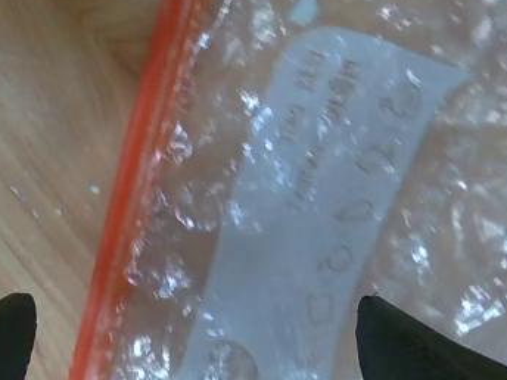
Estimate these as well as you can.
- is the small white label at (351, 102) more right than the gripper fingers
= Yes
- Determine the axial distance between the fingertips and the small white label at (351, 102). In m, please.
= 0.065
